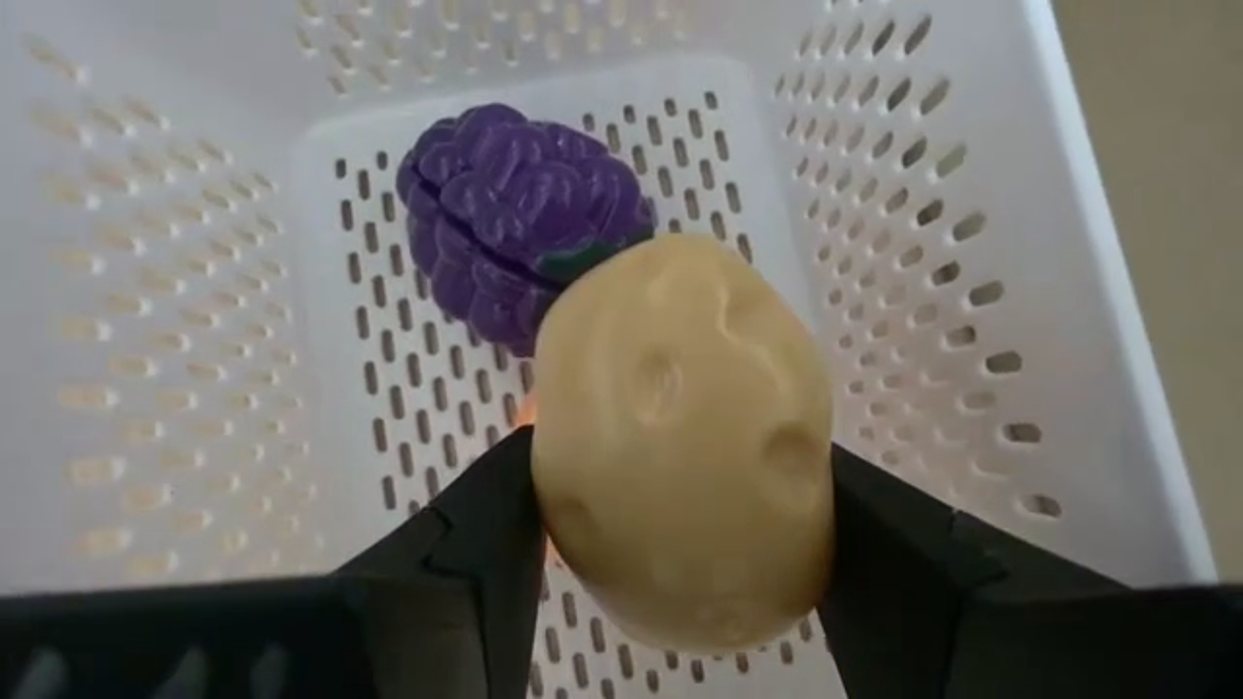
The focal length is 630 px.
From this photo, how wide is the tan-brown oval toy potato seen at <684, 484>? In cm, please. It measures about 3.9 centimetres.
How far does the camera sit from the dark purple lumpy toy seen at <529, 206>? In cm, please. The depth is 11.9 centimetres.
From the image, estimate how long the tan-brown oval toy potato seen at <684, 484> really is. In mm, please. It comes to about 57 millimetres.
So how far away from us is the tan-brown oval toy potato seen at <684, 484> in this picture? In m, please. That's 0.079 metres.
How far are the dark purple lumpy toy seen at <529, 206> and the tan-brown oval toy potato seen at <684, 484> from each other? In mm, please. That's roughly 65 millimetres.
